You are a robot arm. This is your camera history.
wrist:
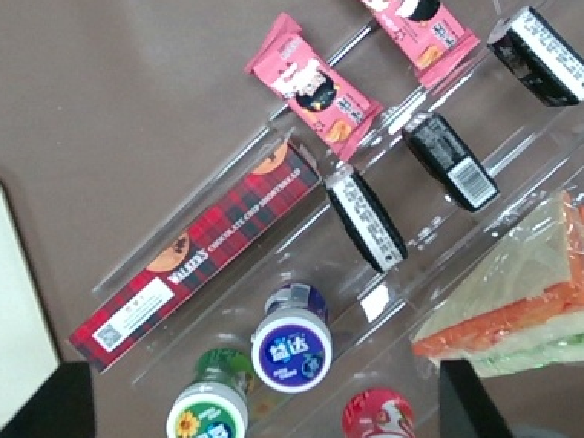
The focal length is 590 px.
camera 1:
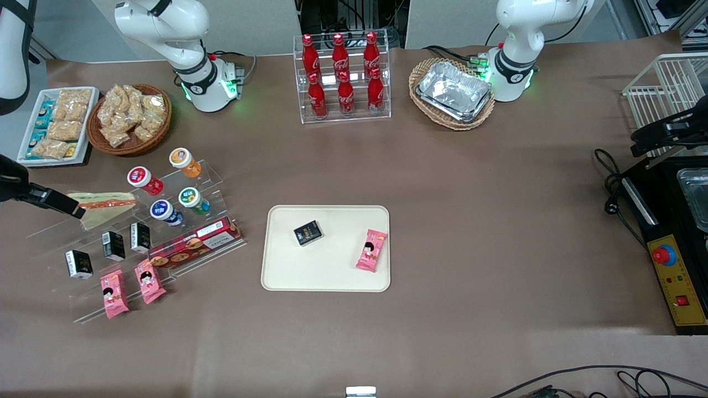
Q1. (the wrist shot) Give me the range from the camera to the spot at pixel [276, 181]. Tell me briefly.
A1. Roughly 17.6 inches from the viewpoint.

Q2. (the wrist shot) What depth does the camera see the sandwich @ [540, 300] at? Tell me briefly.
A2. Close to 12.9 inches.

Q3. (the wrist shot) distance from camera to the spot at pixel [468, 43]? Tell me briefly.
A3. Around 18.6 inches.

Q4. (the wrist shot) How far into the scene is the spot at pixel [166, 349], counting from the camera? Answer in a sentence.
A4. I'd say 23.3 inches.

